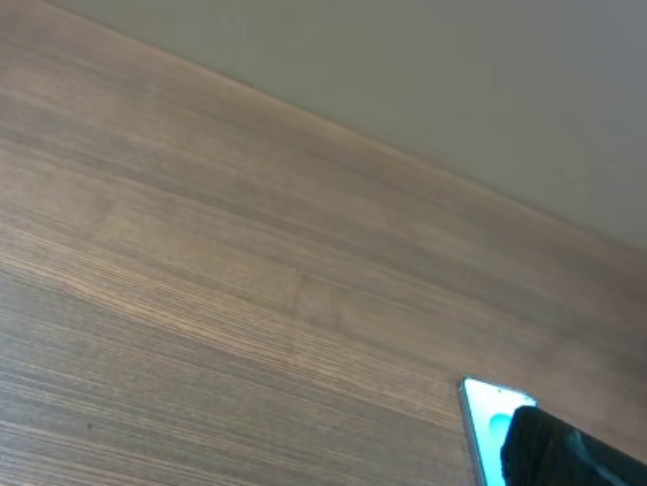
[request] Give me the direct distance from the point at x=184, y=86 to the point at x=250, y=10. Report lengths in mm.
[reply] Close to 111 mm.
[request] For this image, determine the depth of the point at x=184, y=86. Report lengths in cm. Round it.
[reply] Around 57 cm.
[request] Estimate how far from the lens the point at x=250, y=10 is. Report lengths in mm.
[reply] Around 574 mm.
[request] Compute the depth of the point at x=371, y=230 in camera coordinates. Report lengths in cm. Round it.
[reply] Looks like 53 cm.
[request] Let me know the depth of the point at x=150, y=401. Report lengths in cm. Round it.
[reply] It's roughly 30 cm from the lens.
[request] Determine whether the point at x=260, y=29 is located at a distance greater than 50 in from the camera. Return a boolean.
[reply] false
